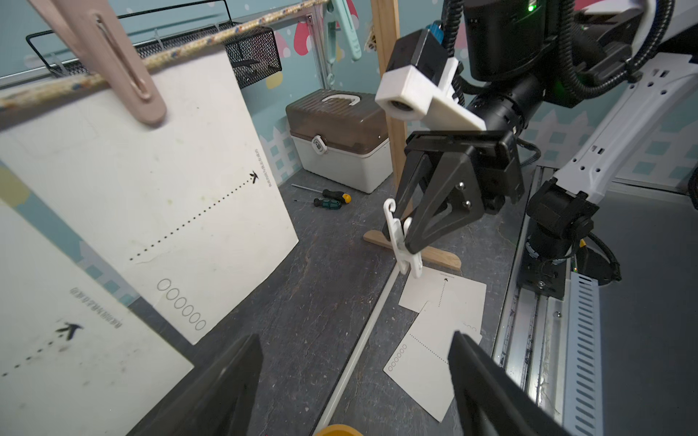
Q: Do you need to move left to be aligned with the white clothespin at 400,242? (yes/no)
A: no
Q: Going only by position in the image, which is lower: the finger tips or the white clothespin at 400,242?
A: the finger tips
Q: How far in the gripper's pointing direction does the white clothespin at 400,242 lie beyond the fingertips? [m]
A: around 0.099 m
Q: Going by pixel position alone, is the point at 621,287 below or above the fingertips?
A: above
